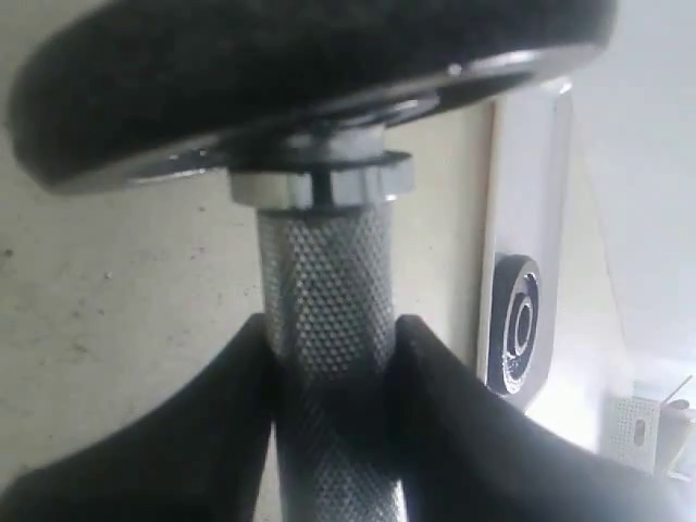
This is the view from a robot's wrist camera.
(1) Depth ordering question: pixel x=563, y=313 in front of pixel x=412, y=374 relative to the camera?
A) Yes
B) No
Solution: B)
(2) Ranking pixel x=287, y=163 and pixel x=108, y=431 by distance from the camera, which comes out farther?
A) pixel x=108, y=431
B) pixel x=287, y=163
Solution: A)
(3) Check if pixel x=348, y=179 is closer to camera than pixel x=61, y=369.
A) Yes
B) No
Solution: A)
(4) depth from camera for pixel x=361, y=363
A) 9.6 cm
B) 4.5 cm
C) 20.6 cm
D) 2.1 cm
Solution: A)
